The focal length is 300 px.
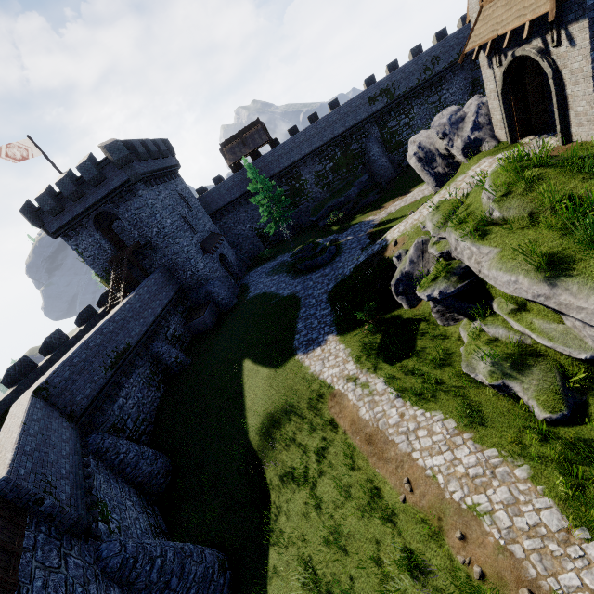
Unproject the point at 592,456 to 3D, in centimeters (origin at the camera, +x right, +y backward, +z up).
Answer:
(729, -732, -393)

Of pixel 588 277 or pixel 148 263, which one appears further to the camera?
pixel 148 263

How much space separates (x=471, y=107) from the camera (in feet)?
59.6

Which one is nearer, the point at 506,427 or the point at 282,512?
the point at 506,427

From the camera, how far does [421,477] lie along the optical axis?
910 cm

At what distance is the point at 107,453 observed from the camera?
1591cm

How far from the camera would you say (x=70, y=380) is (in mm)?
16375

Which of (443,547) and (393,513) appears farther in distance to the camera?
(393,513)

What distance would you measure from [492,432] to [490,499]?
1893mm

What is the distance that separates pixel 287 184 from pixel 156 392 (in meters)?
29.2

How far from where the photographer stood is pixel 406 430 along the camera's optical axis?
10398mm

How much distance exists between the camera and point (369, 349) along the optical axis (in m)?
14.5

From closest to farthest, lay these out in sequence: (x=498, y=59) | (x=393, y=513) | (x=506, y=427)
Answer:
(x=506, y=427) → (x=393, y=513) → (x=498, y=59)

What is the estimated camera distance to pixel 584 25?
379 inches

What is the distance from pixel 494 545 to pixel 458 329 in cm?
730

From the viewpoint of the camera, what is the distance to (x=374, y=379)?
42.3 ft

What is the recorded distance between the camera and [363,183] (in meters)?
35.3

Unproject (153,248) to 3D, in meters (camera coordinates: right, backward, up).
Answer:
(-13.65, -28.27, 4.64)

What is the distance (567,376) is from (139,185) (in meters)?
30.1

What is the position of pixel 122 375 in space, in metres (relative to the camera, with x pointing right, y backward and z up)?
(-11.77, -19.98, -5.28)

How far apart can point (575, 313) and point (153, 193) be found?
1173 inches

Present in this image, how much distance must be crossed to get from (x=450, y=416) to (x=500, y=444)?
1.57 meters

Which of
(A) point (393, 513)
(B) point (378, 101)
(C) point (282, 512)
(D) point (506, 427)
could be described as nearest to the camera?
(D) point (506, 427)
